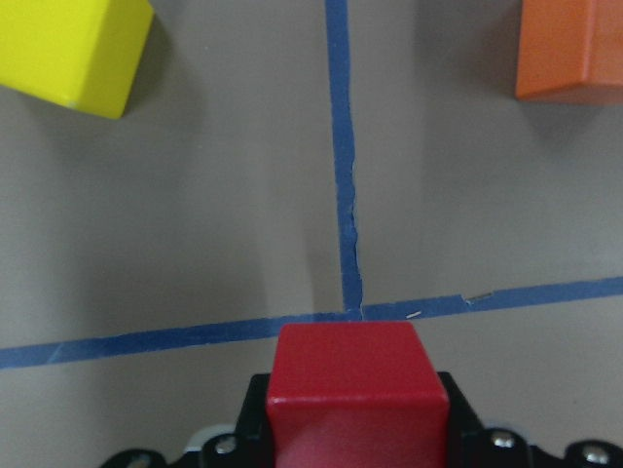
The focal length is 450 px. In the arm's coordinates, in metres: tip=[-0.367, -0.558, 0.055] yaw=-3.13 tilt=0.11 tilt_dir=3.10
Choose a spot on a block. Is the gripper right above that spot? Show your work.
Block: pixel (354, 381)
Spot straight below the gripper: (349, 397)
Gap right in the image ≈ -0.003 m
Gap up in the image ≈ 0.017 m
Image right, in the arm's axes = (cos(yaw), sin(yaw)) = (cos(-3.13), sin(-3.13)) = (-1.000, -0.012)
Image up, in the arm's axes = (-sin(yaw), cos(yaw)) = (0.012, -1.000)
Move = gap right × image right + gap up × image up = -0.003 × (-1.000, -0.012) + 0.017 × (0.012, -1.000) = (0.003, -0.017) m
New position = tip + move = (-0.367, -0.558) + (0.003, -0.017) = (-0.364, -0.575) m
Length of the move = √(0.003² + (-0.017)²) = 0.017 m
Lined up (within 0.02 m)? 0.017 < 0.02, so yes
